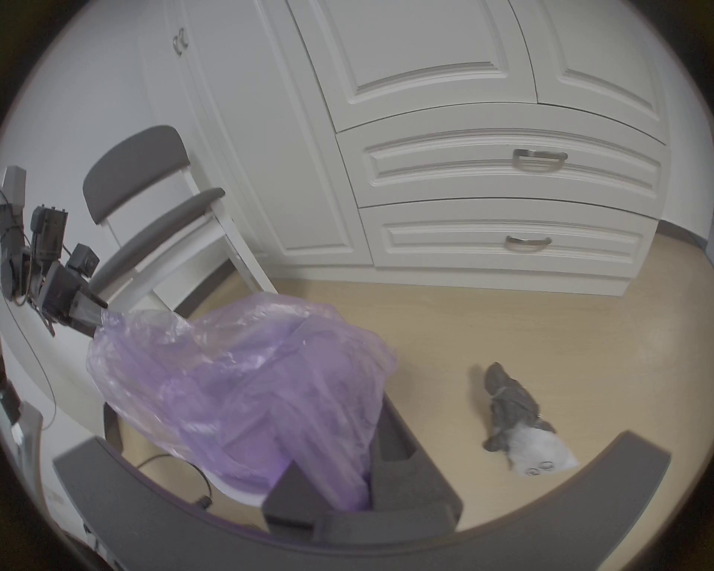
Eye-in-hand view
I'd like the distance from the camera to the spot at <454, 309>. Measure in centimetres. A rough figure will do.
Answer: 47 centimetres.
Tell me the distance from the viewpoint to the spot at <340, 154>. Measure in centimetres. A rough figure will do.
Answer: 38 centimetres.
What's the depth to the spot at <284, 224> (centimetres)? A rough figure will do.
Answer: 60 centimetres.
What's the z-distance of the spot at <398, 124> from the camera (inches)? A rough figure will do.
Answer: 12 inches.
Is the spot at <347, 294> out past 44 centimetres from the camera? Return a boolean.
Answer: True
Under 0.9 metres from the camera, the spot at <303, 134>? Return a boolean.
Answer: True
